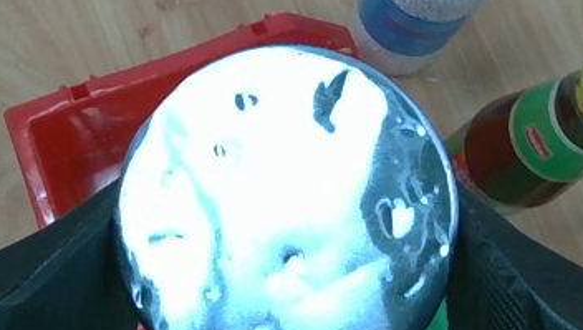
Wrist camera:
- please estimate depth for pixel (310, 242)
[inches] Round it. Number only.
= 4
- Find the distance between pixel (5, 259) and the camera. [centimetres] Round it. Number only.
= 10
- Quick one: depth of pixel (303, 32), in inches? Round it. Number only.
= 14
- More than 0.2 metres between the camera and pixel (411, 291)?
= no
